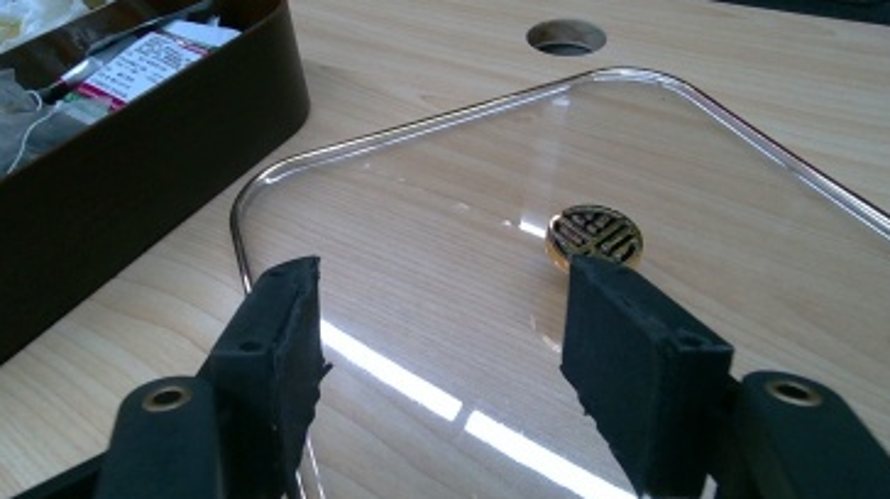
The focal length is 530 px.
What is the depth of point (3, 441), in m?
0.19
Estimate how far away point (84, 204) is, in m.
0.21
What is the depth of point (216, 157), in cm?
25.4
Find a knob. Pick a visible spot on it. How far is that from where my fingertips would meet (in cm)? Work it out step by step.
Where the fingertips would meet: at (439, 287), depth: about 11.2 cm
Knob: at (595, 233), depth: about 19.0 cm
Forward = object depth - fingertip depth = 19.0 - 11.2 = 7.8 cm
Right of the fingertips: about 6.2 cm
Down from the fingertips: about -1.5 cm
Distance = sqrt(forward^2 + right^2 + down^2) = sqrt(7.8^2 + 6.2^2 + (-1.5)^2) = 10.1 cm
